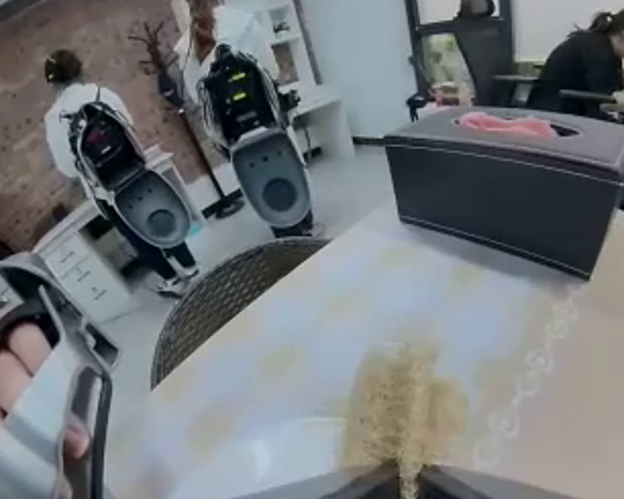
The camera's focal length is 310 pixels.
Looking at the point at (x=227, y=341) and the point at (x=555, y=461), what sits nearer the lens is the point at (x=555, y=461).
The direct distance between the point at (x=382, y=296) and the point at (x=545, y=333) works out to 0.133 m.
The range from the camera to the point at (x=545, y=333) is 0.161 m.
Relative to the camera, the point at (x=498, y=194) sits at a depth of 0.215 m.
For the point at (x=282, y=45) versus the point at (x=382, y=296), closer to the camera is the point at (x=382, y=296).
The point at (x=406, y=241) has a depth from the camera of 0.302 m.
